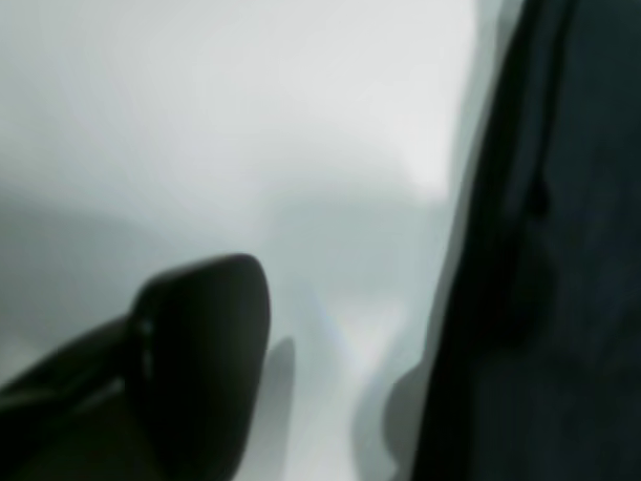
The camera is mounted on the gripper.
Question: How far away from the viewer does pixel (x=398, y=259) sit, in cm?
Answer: 16.6

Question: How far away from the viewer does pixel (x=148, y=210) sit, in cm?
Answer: 16.7

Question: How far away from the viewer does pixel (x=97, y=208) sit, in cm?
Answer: 16.7

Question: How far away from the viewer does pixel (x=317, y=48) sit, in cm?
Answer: 17.8

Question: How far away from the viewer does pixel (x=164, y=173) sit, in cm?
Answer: 16.9

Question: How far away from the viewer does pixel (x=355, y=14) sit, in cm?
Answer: 18.1

